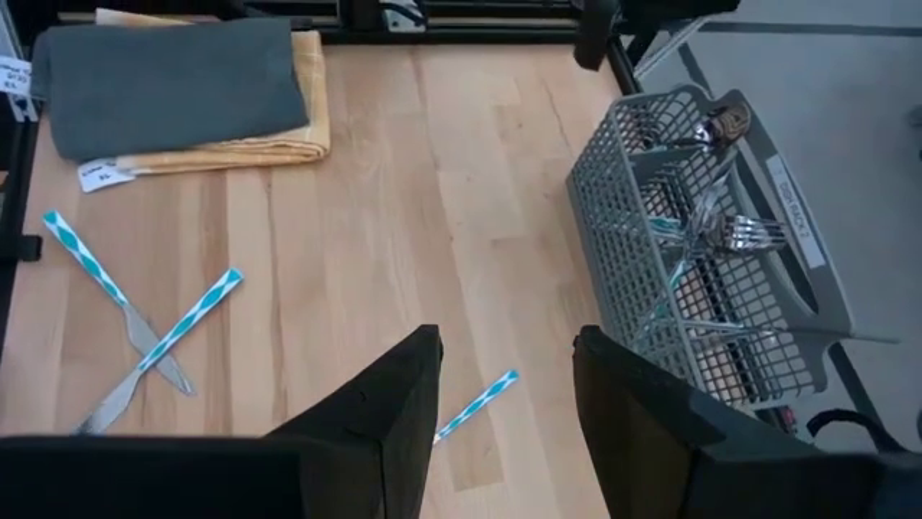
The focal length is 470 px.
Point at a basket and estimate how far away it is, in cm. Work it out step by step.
Pixel: (770, 369)
Opposite edges: (595, 290), (808, 213)
Span in the image = √((808 - 595)² + (290 - 213)²) = 226 px
Physical span ≈ 21.0 cm
Depth = focal length · physical span / span in the image = 470 · 21.0 / 226 = 43.7 cm
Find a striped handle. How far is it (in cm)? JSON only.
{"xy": [510, 376], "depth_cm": 47.4}
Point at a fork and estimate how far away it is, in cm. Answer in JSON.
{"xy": [117, 401], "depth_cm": 40.4}
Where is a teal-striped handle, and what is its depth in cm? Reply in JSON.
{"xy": [232, 278], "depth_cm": 46.3}
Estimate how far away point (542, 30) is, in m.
0.681
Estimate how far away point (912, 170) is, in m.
1.981
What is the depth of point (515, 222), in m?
0.555
